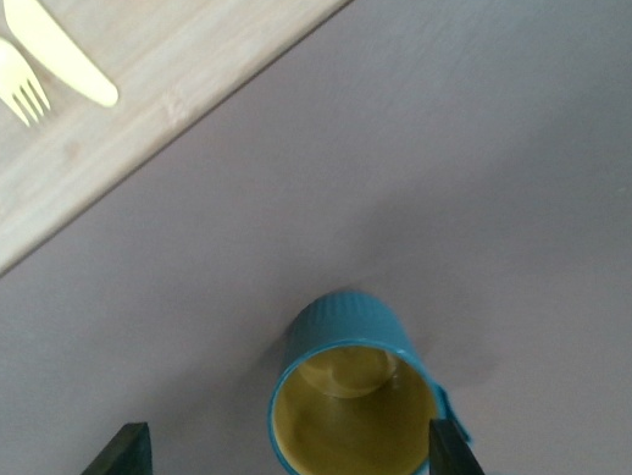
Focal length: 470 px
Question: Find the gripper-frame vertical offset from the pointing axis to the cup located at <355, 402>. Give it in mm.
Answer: down: 44

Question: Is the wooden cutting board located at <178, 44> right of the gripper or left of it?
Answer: left

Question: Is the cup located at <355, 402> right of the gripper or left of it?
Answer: right

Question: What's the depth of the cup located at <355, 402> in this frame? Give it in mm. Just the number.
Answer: 291

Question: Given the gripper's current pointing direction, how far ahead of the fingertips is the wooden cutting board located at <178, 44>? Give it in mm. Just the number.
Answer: 117

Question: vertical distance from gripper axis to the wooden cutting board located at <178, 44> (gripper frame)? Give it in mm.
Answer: up: 165

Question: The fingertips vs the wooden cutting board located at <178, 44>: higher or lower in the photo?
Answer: lower

